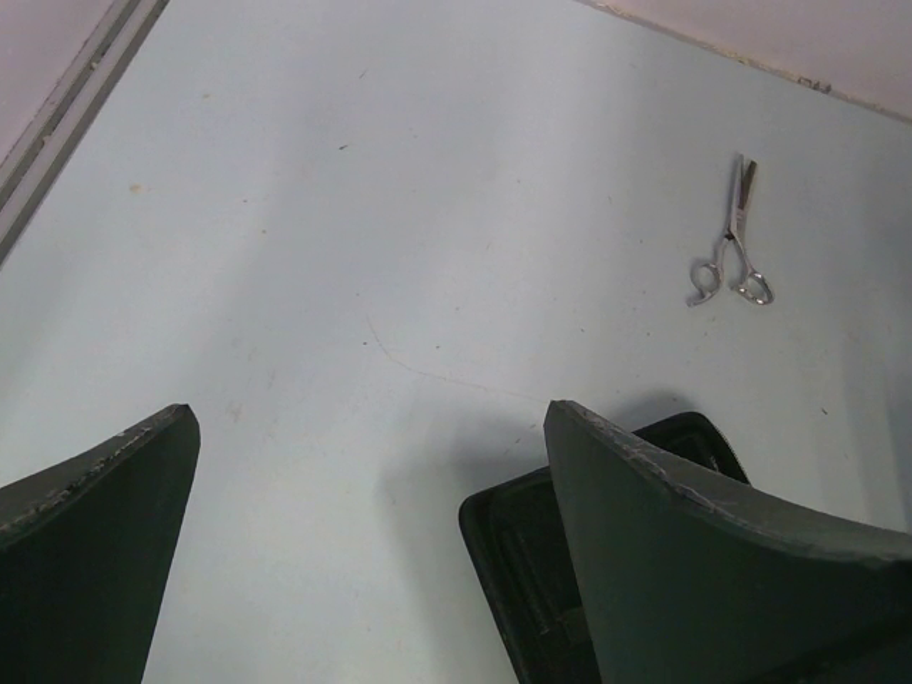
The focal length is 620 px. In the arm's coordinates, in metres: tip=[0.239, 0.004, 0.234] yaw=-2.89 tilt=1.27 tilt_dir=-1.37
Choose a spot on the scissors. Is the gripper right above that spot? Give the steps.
Scissors: at (751, 285)
Spot straight below the gripper: (317, 524)
Error right in the image ≈ 0.333 m
Error up in the image ≈ 0.182 m
Image right, in the arm's axes = (cos(yaw), sin(yaw)) = (cos(-2.89), sin(-2.89)) = (-0.969, -0.249)
Image up, in the arm's axes = (-sin(yaw), cos(yaw)) = (0.249, -0.969)
Move = error right * image right + error up * image up = 0.333 * (-0.969, -0.249) + 0.182 * (0.249, -0.969) = (-0.277, -0.259) m
Target = tip + move = (0.239, 0.004) + (-0.277, -0.259) = (-0.038, -0.255) m
Distance to move = sqrt((-0.277)^2 + (-0.259)^2) = 0.379 m
Lined up (within 0.02 m)? 0.379 >= 0.02, so no
